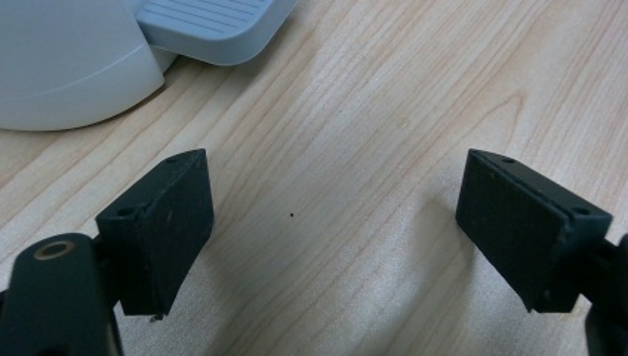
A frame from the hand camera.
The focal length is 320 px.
[request] Distance of the spot at <584, 52> from the lens?
[reply] 133 millimetres.
[request] What's the camera depth reading for the spot at <248, 227>?
[reply] 100 millimetres.
[request] the spot at <319, 55> or the spot at <578, 327> nearer to camera
[reply] The spot at <578, 327>.
